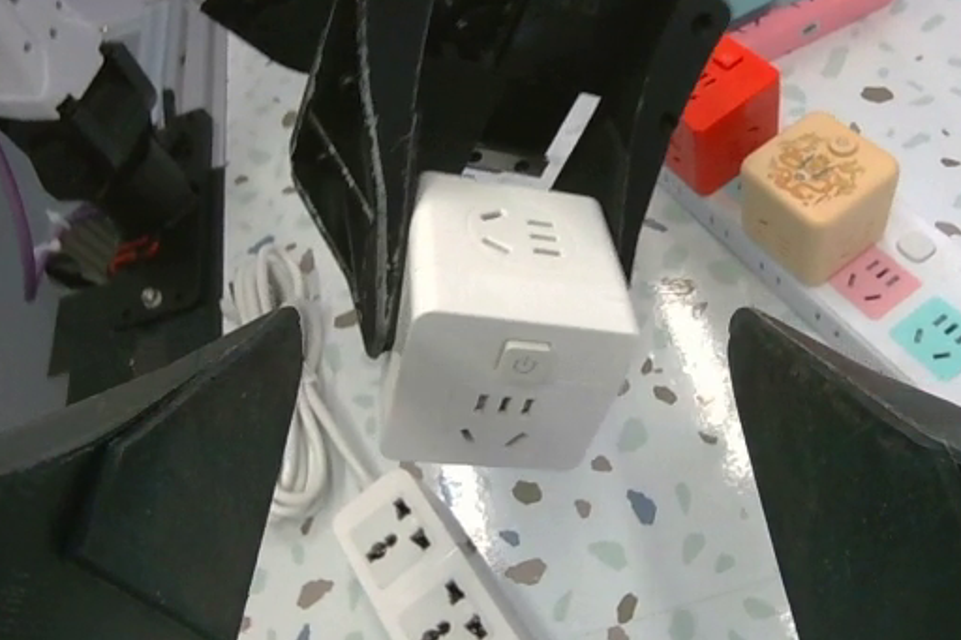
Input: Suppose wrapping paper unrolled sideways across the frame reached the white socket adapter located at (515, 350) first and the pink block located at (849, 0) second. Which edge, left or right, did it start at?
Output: left
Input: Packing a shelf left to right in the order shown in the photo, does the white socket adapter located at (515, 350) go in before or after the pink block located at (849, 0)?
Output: before
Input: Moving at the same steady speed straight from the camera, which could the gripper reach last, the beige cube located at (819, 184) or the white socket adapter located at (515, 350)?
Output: the beige cube
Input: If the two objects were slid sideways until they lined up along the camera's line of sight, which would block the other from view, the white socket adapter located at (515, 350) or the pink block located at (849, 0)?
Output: the white socket adapter
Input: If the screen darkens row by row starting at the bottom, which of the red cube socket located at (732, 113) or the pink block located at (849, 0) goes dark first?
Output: the red cube socket
